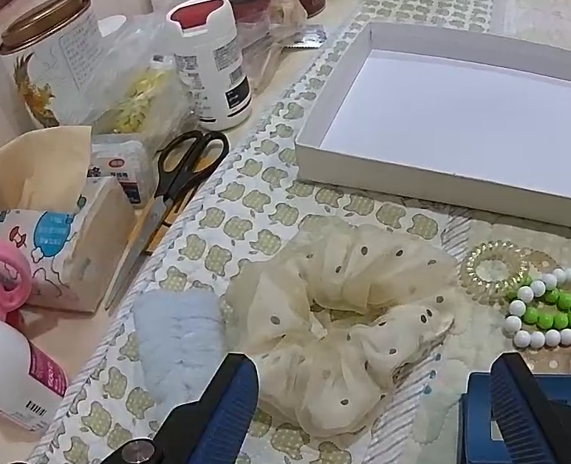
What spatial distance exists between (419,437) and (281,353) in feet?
0.265

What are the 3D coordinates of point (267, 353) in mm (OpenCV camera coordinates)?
(-9, 56, 208)

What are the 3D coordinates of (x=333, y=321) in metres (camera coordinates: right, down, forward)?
(0.025, 0.049, 0.242)

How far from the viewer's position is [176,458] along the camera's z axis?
78 millimetres

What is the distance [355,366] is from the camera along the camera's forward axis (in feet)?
0.679

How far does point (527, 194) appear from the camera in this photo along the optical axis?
251 millimetres

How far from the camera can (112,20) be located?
389mm

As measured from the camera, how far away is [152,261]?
0.301 metres

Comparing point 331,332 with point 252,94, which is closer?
point 331,332

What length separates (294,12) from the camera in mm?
440

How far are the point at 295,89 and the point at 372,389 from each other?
292mm

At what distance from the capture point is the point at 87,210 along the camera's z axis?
28.5cm

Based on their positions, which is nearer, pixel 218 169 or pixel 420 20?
pixel 218 169

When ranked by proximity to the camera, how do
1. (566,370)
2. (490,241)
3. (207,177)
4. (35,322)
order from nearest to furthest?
1. (566,370)
2. (490,241)
3. (35,322)
4. (207,177)

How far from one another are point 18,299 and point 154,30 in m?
0.230

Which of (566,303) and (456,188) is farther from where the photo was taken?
(456,188)

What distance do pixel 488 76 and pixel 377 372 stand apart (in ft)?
1.038

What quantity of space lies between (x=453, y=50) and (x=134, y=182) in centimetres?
32.0

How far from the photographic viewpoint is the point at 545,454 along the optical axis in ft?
0.223

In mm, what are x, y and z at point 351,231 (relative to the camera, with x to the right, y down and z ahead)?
(37, 0, 253)

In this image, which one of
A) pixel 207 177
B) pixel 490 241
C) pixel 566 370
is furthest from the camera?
pixel 207 177

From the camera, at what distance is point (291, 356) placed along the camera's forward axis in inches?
8.15

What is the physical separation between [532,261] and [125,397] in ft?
0.857
